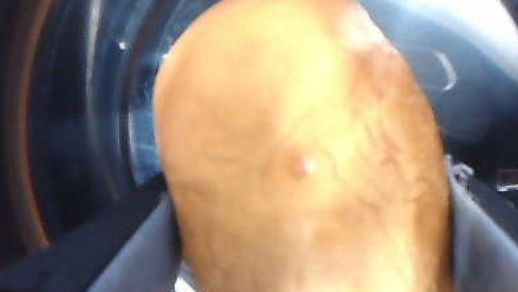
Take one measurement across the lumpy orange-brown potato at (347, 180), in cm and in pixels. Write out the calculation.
Physical size ≈ 5.1 cm
Edges: (178, 221), (441, 158)
Size in the image = sqrt((441 - 178)^2 + (221 - 158)^2) = 270 px
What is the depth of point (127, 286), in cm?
9.5
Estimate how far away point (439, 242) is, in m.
0.112
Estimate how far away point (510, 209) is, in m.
0.109
